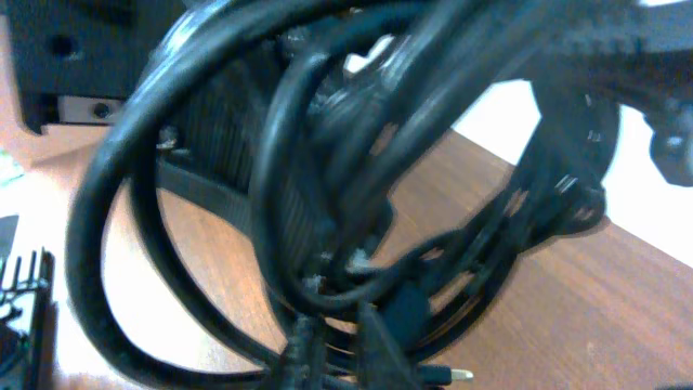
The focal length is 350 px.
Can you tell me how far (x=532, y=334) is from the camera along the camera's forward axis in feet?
1.29

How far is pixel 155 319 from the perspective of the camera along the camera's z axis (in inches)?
18.01

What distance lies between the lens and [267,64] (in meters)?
0.07

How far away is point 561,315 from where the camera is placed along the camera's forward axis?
406 millimetres

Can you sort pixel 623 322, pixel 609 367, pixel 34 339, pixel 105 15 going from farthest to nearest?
1. pixel 34 339
2. pixel 623 322
3. pixel 609 367
4. pixel 105 15

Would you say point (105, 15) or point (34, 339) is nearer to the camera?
point (105, 15)

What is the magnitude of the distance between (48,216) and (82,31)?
28.96 inches

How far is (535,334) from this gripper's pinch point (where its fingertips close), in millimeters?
390

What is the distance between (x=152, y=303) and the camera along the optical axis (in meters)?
0.47

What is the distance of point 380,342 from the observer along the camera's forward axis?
2.72 inches

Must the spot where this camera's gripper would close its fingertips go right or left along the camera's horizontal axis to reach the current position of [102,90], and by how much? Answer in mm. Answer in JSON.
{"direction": "left", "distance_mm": 67}

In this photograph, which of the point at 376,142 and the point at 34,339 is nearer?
the point at 376,142

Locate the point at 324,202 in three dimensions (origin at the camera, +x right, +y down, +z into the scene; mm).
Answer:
(-4, 2, 67)

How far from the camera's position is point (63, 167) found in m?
0.76

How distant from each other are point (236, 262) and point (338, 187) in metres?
0.48

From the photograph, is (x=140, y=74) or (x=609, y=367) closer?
(x=140, y=74)

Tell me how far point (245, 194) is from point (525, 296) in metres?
0.45

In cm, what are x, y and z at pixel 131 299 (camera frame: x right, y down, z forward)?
(-29.4, 14.7, 48.3)

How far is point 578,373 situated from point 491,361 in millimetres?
86

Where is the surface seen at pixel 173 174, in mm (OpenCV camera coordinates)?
(-46, -5, 95)

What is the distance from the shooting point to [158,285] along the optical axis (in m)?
0.50

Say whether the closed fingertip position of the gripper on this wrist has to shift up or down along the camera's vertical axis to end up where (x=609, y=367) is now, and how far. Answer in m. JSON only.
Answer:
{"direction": "down", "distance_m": 0.146}

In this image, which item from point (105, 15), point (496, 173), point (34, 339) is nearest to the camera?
point (105, 15)

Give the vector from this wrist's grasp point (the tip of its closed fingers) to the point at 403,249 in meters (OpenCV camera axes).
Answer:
(0.086, 0.046, 0.410)

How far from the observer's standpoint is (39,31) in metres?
0.09

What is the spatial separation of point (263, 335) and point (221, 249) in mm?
169

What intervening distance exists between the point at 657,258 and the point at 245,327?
53.4 centimetres
